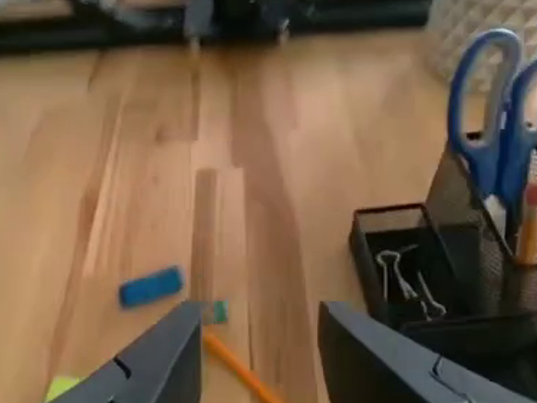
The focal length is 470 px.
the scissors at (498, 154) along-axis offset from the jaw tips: 174 mm
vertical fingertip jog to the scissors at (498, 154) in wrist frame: up: 7 mm
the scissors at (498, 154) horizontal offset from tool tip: right: 149 mm
